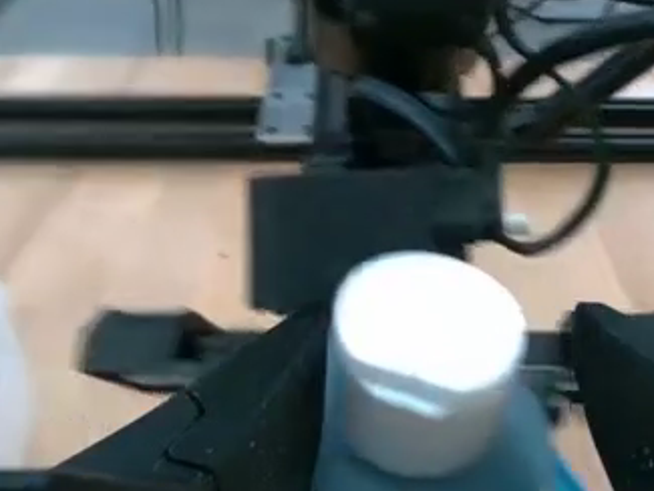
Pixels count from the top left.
The spot at pixel (606,349) and the spot at pixel (475,222): which is further from the camera?
Answer:
spot at pixel (475,222)
How far apart, point to point, are the spot at pixel (119,345) and the spot at pixel (316,463) in cm? Digits only.
Answer:
12.1
Determine whether the spot at pixel (596,67) is positioned at a distance of less than 80 centimeters from the camera. (yes/no)
Answer:
Yes.
How much deeper does the spot at pixel (65,264) sit in the image than the spot at pixel (316,463) in cm? Digits only.
Answer:
35.3
Work out how far the spot at pixel (333,425) is from the camera's viewpoint. Use cm. Digits only.
Answer:
10.0
Give an estimate of the distance between the spot at pixel (606,349) and the spot at pixel (475,222). Use cm. Digits only.
Answer:
6.0
Where along the depth axis is the spot at pixel (119,345), counting from the camera in cm? Digits only.
Answer:
20.5
